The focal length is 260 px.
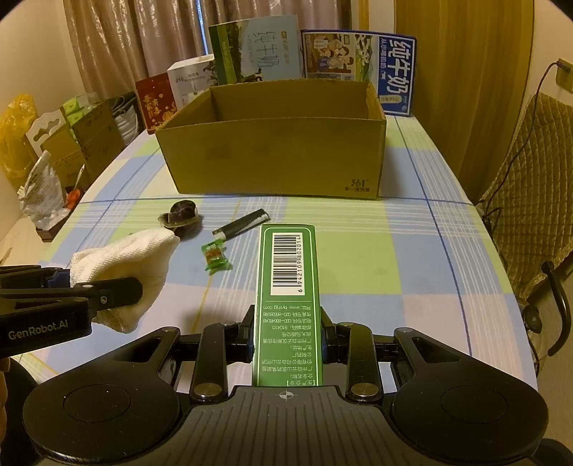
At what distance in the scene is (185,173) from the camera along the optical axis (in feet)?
1.331

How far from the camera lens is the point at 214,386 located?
0.192ft

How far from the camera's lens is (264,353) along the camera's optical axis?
0.320ft

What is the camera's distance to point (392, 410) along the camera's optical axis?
4.9 cm

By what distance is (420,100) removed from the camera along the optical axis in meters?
0.636

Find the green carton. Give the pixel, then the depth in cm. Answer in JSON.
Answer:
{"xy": [287, 287], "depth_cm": 11.4}

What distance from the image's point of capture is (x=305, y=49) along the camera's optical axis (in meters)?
0.517

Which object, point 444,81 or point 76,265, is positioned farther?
point 444,81

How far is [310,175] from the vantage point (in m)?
0.372

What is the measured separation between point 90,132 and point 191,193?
1.066m

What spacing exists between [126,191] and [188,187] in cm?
17.6

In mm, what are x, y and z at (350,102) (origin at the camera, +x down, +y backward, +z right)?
(-284, -457, 127)

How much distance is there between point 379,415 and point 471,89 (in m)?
0.921

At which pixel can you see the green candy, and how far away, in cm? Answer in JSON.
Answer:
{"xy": [215, 260], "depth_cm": 32.2}

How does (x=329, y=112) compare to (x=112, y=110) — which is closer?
(x=329, y=112)

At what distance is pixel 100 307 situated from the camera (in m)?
0.131

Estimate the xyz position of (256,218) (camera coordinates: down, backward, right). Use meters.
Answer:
(-0.041, -0.370, -0.041)

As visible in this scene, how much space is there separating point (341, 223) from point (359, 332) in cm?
28.4

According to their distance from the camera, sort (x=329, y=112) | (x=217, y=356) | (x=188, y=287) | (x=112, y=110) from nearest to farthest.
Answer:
(x=217, y=356)
(x=188, y=287)
(x=329, y=112)
(x=112, y=110)
